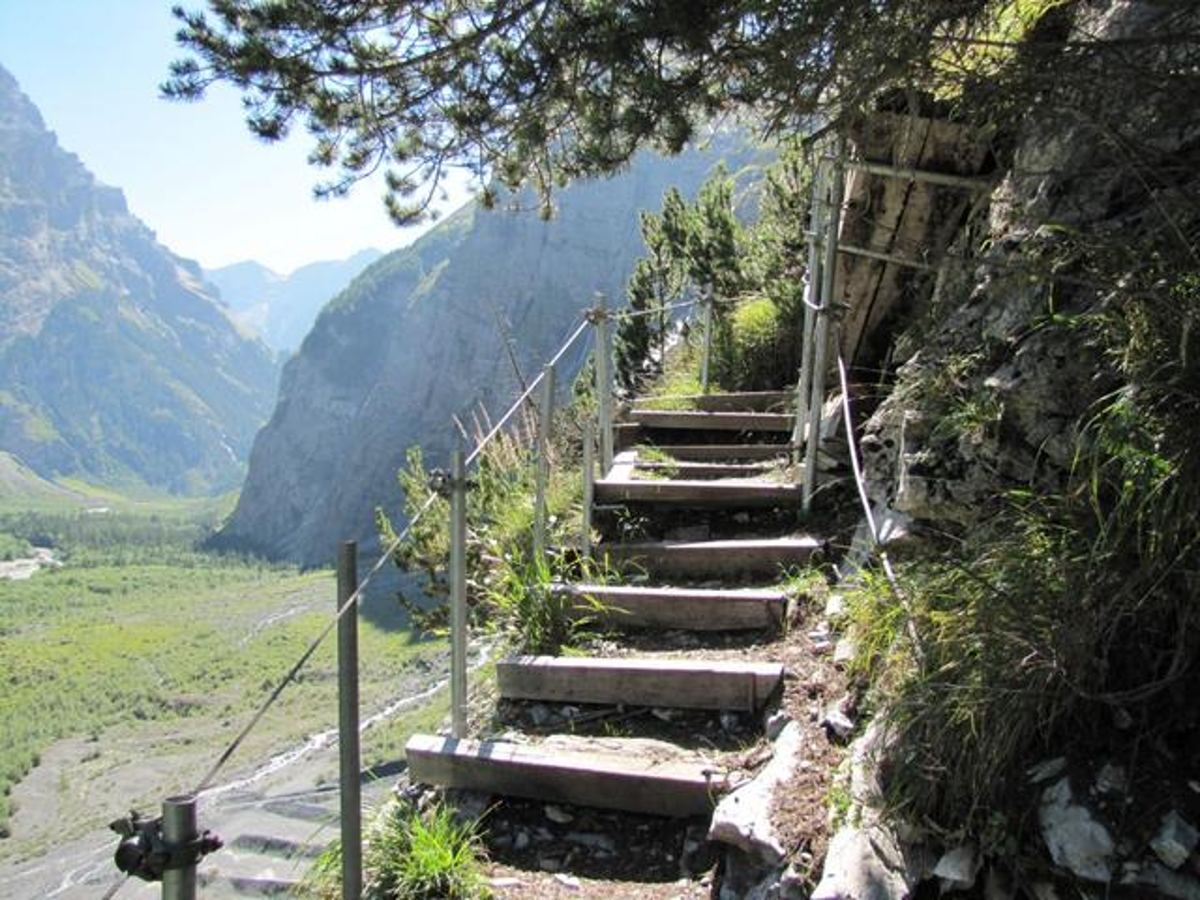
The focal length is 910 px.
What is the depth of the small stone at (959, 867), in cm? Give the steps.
Edges: (934, 867), (980, 867)
Actual size ≈ 11.5 cm
Apparent size = 980 − 934 = 46 px
Distance from the camera = focal length × actual size ÷ apparent size = 910 × 11.5 ÷ 46 = 227.5 cm
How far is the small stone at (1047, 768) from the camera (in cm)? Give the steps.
Edges: (1027, 776), (1066, 763)
Actual size ≈ 10.5 cm
Apparent size = √((1066 − 1027)² + (776 − 763)²) = 41 px
Distance from the camera = focal length × actual size ÷ apparent size = 910 × 10.5 ÷ 41 = 233.0 cm
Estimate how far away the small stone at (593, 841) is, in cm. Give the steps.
Edges: (564, 837), (616, 852)
Actual size ≈ 20.2 cm
Apparent size = √((616 − 564)² + (852 − 837)²) = 54 px
Distance from the camera = focal length × actual size ÷ apparent size = 910 × 20.2 ÷ 54 = 340.4 cm
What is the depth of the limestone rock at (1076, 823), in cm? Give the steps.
Edges: (1041, 795), (1108, 882)
Actual size ≈ 25.8 cm
Apparent size = √((1108 − 1041)² + (882 − 795)²) = 110 px
Distance from the camera = focal length × actual size ÷ apparent size = 910 × 25.8 ÷ 110 = 213.4 cm
